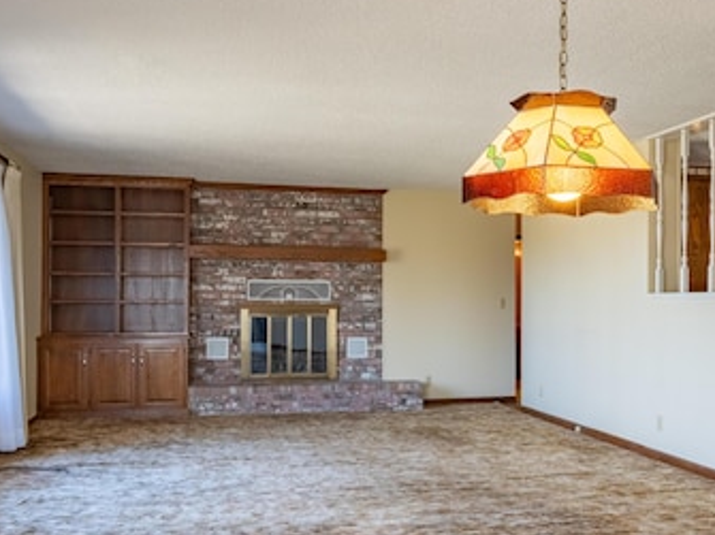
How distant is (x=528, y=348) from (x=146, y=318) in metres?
4.04

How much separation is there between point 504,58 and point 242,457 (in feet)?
12.0

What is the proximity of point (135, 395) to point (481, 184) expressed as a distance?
7129 millimetres

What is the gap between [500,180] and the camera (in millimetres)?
2645

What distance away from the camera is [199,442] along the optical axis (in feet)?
24.4

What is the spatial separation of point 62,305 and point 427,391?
398 centimetres

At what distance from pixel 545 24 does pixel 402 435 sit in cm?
450

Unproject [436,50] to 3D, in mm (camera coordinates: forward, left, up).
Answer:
(4422, -404, 1096)

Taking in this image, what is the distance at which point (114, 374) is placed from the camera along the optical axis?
30.1 feet

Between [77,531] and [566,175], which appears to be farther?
[77,531]

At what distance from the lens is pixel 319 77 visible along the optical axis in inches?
198

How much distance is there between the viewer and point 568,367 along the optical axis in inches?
315

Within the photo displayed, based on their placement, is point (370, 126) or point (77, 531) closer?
point (77, 531)

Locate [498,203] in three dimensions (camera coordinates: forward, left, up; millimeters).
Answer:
(2863, -467, 211)

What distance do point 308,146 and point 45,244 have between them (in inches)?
136

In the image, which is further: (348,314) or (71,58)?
(348,314)

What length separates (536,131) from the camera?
2636mm

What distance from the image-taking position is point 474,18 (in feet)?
12.8

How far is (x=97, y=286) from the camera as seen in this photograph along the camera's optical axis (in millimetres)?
9483

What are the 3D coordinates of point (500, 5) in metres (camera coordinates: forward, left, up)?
(3.72, -0.61, 1.12)

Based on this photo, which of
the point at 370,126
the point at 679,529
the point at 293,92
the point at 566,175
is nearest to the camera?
the point at 566,175

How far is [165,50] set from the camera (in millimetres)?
4557

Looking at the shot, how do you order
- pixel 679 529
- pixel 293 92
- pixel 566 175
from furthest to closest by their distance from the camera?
pixel 293 92, pixel 679 529, pixel 566 175
